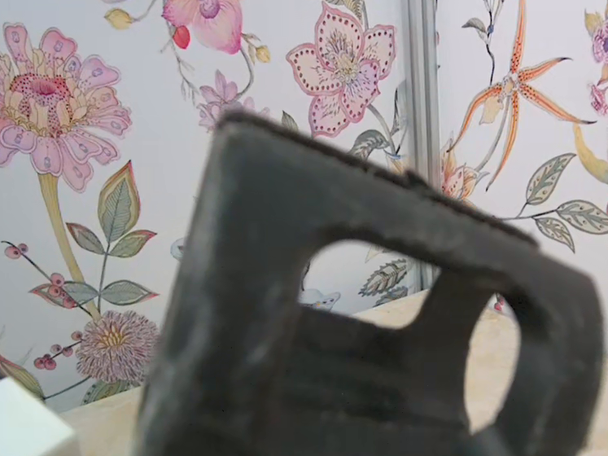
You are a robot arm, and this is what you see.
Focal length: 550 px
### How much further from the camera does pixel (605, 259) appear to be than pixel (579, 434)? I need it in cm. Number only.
50.8

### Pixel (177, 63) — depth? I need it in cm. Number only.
66.9

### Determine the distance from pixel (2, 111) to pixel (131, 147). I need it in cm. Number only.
11.5

